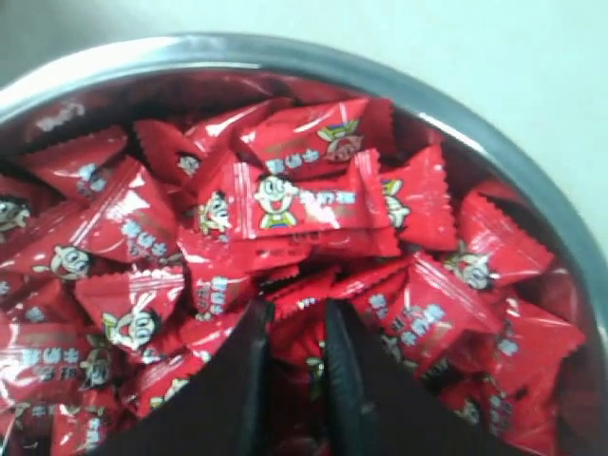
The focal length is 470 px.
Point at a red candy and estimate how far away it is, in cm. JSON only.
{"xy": [129, 306], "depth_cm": 13.8}
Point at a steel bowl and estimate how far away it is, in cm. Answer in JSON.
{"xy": [91, 89], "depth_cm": 11.6}
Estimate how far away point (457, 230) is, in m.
0.133
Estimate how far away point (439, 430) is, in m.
0.065
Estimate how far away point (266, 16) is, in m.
0.146
